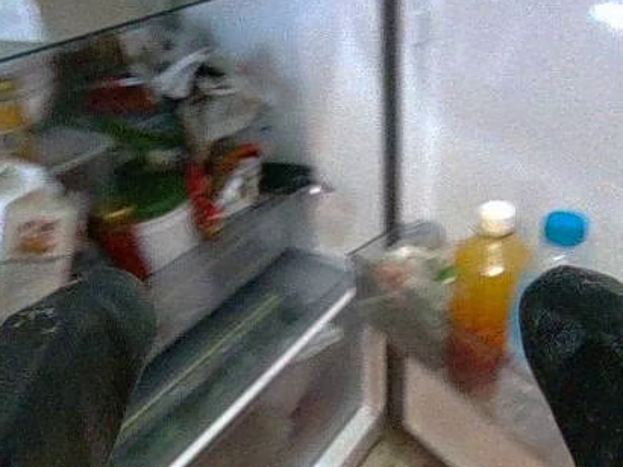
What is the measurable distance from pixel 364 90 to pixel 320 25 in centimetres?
8.5

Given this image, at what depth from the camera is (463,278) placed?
503mm

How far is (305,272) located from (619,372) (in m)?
0.75

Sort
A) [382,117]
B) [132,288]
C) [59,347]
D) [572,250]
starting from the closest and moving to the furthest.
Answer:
[59,347], [132,288], [572,250], [382,117]

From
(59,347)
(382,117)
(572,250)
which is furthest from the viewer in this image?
(382,117)

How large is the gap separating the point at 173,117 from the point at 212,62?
0.256 feet

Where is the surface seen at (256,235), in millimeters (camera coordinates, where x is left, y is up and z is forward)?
(70, -3, 774)

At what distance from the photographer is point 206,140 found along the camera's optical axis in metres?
0.71

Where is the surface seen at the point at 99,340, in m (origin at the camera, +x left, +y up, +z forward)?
(0.027, -0.014, 0.077)

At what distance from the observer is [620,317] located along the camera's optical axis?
0.08 metres

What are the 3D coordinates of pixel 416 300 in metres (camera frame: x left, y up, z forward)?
(-0.099, -0.064, 0.579)

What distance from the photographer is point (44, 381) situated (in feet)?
0.21

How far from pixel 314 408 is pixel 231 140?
36.1 centimetres

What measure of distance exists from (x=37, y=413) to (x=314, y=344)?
2.155ft

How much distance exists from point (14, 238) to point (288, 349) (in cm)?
32.0

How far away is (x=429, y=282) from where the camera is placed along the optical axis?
574mm

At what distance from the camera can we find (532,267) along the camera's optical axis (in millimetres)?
464

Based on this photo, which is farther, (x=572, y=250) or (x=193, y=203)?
(x=193, y=203)

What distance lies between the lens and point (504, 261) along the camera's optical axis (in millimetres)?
478

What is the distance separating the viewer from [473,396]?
54.8 centimetres

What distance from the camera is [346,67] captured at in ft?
2.27

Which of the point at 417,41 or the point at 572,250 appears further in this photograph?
the point at 417,41

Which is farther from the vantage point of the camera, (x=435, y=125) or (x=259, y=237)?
(x=259, y=237)
